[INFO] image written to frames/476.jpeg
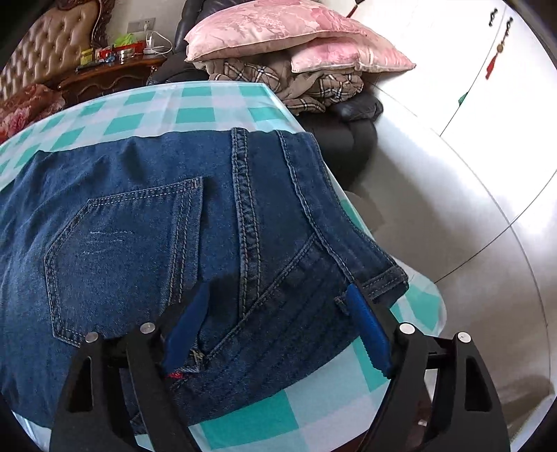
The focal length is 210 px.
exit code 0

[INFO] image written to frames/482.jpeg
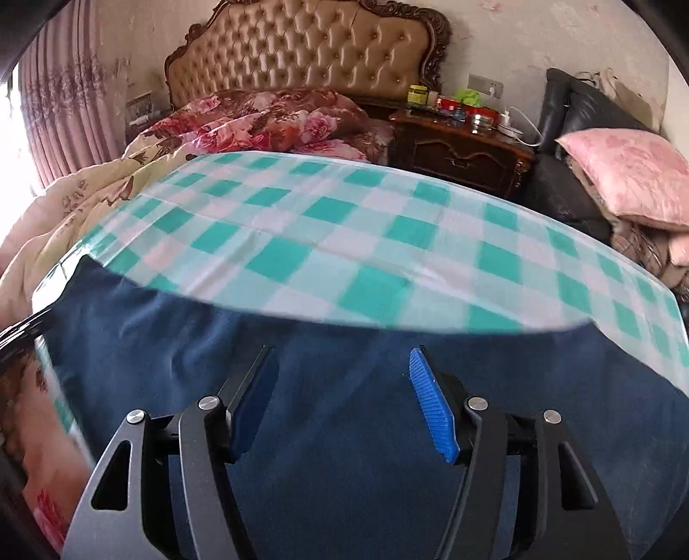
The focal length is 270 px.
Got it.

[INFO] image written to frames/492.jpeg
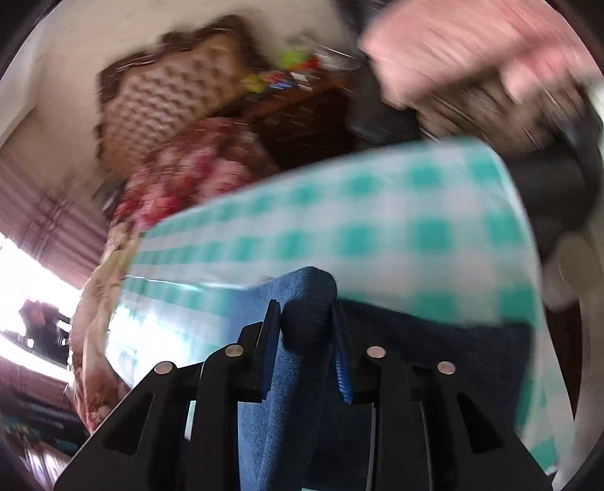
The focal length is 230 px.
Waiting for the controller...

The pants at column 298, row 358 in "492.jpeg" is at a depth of 0.101 m.
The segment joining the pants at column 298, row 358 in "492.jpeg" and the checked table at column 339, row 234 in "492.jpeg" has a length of 0.287 m.
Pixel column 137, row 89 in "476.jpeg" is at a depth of 0.302 m.
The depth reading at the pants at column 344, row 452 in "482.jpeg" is 0.147 m.
